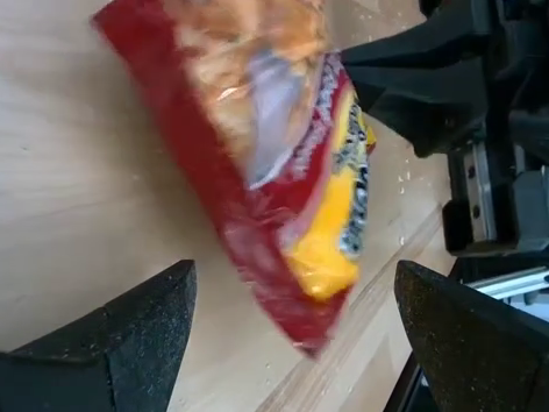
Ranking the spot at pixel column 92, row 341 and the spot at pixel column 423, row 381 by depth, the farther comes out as the spot at pixel column 423, row 381.
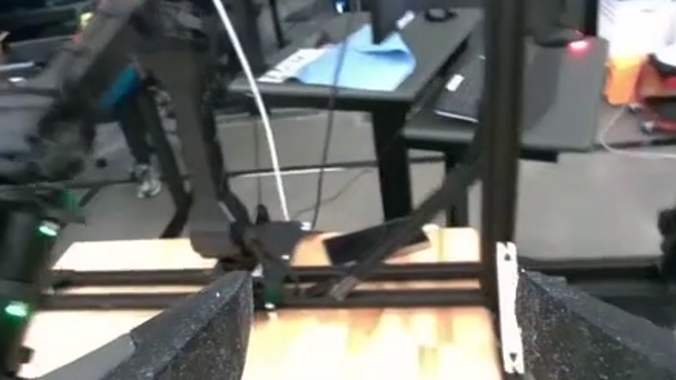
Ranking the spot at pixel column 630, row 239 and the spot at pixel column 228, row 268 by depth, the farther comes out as the spot at pixel column 630, row 239.
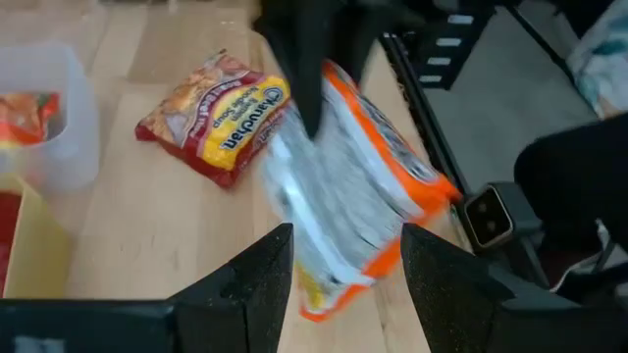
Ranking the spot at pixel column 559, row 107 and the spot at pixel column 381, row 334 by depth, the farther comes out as the spot at pixel column 559, row 107.
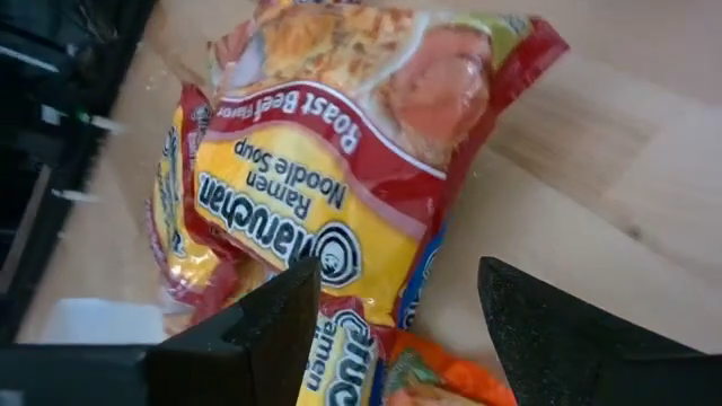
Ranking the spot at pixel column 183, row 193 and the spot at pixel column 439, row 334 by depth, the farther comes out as the spot at pixel column 183, row 193.
